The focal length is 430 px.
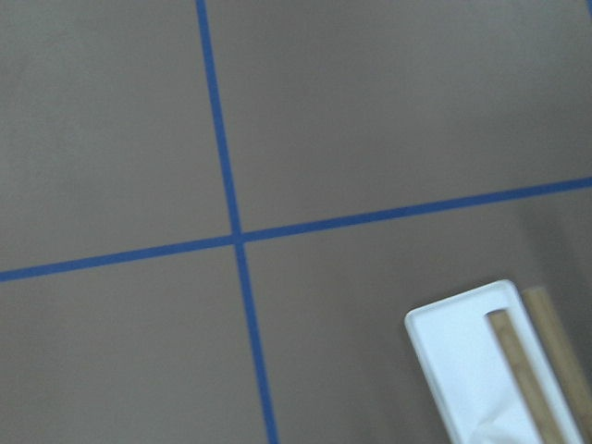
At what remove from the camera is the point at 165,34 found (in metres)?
0.448

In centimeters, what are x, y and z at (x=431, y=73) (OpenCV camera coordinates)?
(13.6, -15.3, 43.5)

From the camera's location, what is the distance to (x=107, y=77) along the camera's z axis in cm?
44.4

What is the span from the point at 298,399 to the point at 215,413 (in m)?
0.077

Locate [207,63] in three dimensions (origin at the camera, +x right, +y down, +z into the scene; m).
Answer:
(-0.091, -0.166, 0.442)

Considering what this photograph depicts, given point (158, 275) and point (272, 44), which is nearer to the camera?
point (158, 275)

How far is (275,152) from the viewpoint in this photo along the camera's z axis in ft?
1.406

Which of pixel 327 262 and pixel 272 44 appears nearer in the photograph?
pixel 327 262

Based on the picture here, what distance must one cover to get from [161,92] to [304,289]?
0.812 ft

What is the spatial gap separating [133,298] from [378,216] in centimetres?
24.9

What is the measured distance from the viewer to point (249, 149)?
16.90 inches

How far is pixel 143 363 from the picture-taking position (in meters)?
0.405

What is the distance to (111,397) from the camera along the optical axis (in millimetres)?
401

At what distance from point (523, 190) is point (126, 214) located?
388mm

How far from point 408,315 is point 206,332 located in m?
0.190

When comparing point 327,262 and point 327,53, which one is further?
point 327,53

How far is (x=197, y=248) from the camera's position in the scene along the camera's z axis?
0.418 m

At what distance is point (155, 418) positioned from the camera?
0.398 m

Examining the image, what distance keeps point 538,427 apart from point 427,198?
0.229 metres

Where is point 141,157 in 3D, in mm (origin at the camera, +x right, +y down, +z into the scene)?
(-156, -67, 431)

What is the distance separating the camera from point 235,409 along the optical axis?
39.7 centimetres
